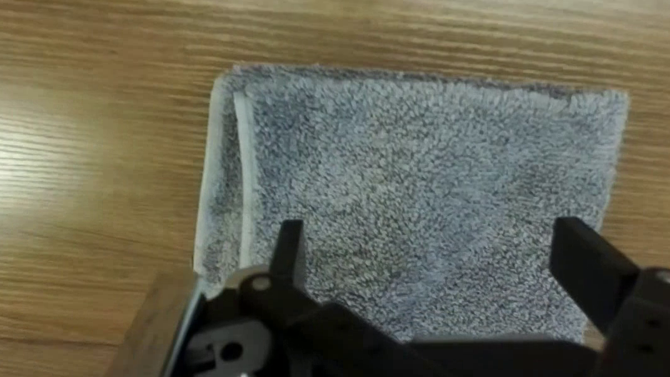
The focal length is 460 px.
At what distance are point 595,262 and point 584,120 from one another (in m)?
0.109

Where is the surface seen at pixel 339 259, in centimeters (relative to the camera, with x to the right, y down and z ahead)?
(0.2, 3.7, 24.0)

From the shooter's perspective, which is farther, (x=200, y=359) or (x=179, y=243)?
(x=179, y=243)

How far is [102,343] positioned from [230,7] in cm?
20.6

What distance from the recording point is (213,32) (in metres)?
0.228

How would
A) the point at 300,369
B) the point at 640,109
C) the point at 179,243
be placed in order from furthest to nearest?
the point at 179,243 → the point at 640,109 → the point at 300,369

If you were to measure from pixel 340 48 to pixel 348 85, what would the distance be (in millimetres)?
20

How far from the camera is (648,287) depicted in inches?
4.24

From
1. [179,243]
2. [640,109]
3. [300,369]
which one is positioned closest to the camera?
[300,369]

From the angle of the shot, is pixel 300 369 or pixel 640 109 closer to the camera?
pixel 300 369

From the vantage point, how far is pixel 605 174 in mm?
221

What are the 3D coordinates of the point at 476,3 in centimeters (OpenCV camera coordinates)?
(6.6, -8.7, 21.1)

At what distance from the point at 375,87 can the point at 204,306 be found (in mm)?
142

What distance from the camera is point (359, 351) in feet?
0.272

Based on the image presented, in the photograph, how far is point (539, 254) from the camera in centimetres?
23.5

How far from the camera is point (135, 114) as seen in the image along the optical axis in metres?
0.243

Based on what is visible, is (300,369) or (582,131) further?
(582,131)

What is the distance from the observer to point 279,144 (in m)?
0.226

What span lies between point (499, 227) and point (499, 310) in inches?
1.85

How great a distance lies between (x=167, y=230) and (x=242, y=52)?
0.105 metres

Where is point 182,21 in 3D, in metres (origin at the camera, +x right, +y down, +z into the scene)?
(-0.074, -0.082, 0.228)

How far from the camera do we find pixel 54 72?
243mm

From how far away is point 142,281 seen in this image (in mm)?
266
